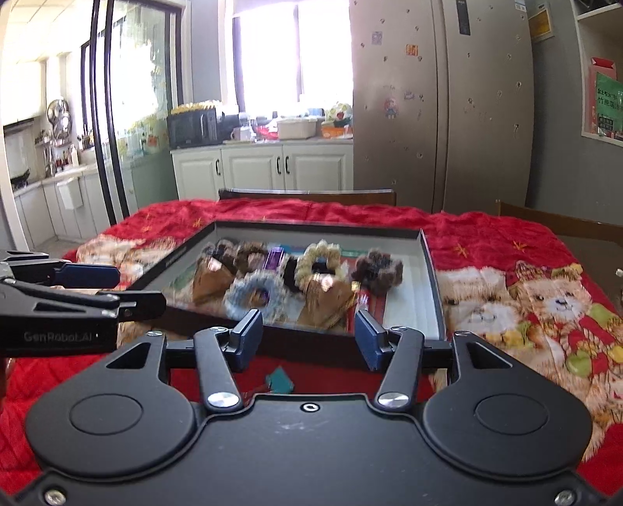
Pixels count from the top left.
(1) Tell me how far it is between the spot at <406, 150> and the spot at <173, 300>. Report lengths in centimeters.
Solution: 121.8 centimeters
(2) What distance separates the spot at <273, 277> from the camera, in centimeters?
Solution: 30.0 centimeters
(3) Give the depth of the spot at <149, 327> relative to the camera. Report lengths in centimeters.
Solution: 27.3 centimeters
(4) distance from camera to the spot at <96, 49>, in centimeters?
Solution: 113.2 centimeters
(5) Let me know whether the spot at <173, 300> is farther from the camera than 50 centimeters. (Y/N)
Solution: N
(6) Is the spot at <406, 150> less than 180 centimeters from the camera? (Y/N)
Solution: Y
